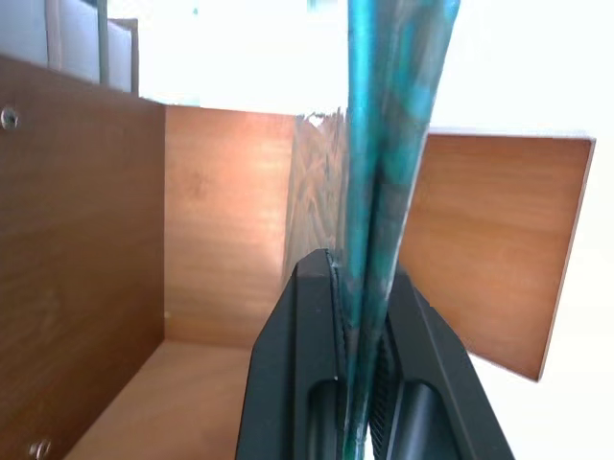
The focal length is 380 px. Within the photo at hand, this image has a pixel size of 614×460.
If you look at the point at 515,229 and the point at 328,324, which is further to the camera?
the point at 515,229

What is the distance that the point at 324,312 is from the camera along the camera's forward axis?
0.227ft

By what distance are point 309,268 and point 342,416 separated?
29 mm

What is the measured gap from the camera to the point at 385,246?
0.206 feet

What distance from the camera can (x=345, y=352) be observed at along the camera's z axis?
0.068 metres

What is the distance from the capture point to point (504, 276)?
25.4 centimetres

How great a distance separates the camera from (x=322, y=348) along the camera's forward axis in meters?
0.064

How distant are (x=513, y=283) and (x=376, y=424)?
0.728ft

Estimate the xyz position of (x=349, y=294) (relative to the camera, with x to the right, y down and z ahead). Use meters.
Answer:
(0.007, 0.011, 0.066)

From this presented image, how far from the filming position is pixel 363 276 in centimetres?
6.5

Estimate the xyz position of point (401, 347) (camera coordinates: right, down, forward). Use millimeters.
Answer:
(15, 19, 62)

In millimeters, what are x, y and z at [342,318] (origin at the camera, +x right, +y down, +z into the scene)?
(6, 16, 69)

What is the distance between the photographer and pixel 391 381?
0.061m

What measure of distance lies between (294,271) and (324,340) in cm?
1.9

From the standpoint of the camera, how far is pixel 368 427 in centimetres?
7.0

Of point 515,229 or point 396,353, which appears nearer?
point 396,353

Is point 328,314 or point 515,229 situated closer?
point 328,314

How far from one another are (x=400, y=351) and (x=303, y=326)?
17mm

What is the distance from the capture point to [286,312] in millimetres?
71
